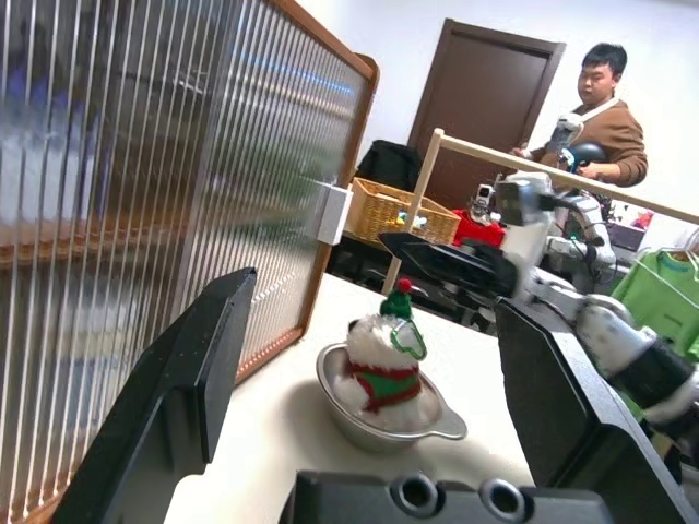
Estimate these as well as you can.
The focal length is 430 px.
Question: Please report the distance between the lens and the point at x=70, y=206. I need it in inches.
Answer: about 7.0 inches

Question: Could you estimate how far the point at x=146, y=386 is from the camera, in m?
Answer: about 0.069 meters

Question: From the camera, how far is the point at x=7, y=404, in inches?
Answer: about 7.2 inches

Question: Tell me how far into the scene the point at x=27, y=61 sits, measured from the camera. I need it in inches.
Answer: about 5.7 inches

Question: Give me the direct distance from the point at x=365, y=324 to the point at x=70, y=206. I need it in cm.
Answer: about 25.1 centimeters

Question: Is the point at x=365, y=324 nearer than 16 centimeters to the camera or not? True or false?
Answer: false

